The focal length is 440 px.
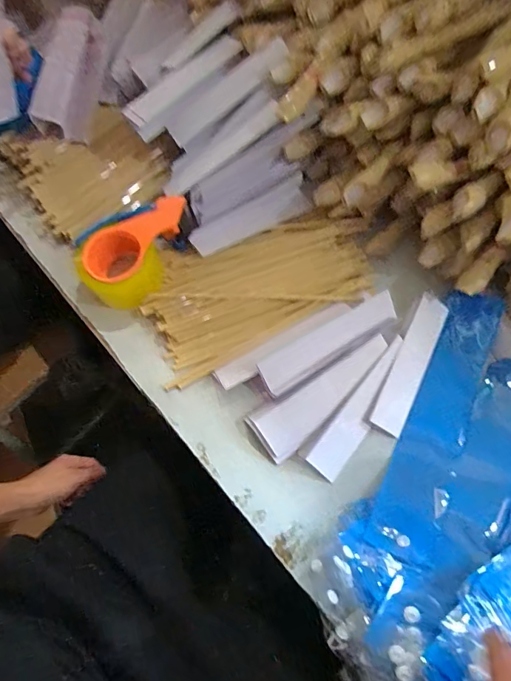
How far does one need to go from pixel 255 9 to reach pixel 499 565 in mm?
760

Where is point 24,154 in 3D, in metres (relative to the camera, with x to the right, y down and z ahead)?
(-0.363, -0.290, 0.695)

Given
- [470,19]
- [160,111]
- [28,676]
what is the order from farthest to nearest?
[160,111]
[470,19]
[28,676]

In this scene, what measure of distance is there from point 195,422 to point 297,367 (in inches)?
5.50

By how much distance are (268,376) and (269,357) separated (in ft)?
0.07

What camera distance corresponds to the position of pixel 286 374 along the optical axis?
1.711ft

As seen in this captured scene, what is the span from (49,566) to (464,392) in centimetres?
52.0

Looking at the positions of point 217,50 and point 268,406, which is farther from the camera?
point 217,50

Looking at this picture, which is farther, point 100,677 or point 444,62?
point 444,62

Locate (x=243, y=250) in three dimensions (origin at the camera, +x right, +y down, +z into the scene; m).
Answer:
(-0.017, -0.121, 0.604)

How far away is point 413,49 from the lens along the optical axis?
20.77 inches

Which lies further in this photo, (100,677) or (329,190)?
(329,190)

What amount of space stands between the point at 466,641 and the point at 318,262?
0.44 meters

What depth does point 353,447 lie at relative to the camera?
49.7 cm

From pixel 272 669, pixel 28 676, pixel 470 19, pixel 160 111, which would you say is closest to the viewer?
pixel 28 676

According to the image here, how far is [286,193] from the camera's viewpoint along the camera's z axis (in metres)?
0.66

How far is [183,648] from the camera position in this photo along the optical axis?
0.43 meters

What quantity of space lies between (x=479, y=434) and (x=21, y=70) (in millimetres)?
783

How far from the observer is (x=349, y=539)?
426 mm

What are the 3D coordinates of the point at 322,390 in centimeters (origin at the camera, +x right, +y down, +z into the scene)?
(7.7, 6.0, 51.3)

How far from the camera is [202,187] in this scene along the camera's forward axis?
1.968 ft

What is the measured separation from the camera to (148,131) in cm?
64.6

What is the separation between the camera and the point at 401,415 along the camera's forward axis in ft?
1.69
